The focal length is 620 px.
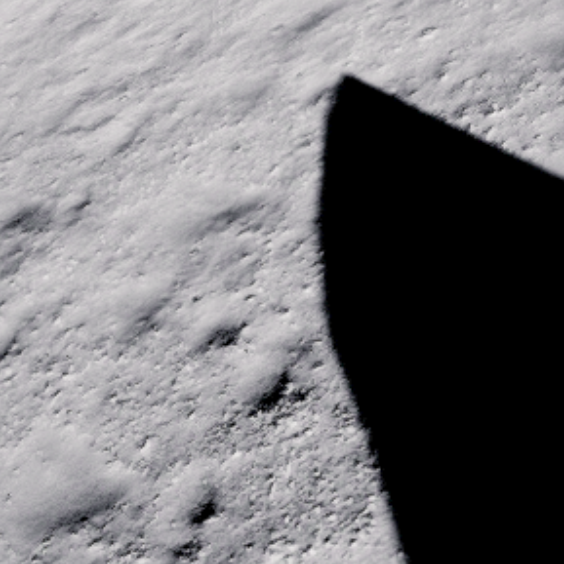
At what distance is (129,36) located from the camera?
1259 centimetres

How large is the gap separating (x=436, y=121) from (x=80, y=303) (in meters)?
5.00

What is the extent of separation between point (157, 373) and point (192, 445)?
1.13 metres

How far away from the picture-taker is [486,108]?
311 inches

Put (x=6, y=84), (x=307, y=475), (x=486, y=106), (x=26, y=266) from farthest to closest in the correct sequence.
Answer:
(x=6, y=84), (x=26, y=266), (x=486, y=106), (x=307, y=475)

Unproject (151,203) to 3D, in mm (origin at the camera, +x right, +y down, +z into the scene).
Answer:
(-1952, -1117, 9090)

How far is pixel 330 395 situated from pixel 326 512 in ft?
3.82

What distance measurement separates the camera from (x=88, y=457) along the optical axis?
645cm

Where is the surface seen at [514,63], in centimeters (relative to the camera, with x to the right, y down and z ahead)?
(264, -252, 819)

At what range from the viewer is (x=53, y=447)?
6.70 meters

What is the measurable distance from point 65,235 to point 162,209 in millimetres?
1730

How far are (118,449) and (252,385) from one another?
162 cm

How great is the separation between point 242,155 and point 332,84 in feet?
5.21

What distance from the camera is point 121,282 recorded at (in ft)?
26.9

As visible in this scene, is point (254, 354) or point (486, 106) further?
point (486, 106)

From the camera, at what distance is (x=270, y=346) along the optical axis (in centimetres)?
668

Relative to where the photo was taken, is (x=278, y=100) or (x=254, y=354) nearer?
(x=254, y=354)

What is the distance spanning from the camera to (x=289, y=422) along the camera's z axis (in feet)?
19.7

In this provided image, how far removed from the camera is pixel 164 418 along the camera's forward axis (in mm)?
6482

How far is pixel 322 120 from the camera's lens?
29.1 ft

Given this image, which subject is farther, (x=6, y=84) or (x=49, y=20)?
(x=49, y=20)

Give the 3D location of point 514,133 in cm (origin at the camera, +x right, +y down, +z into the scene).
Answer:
(244, -156, 748)

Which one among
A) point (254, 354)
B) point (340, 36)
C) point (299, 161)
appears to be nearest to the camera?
point (254, 354)
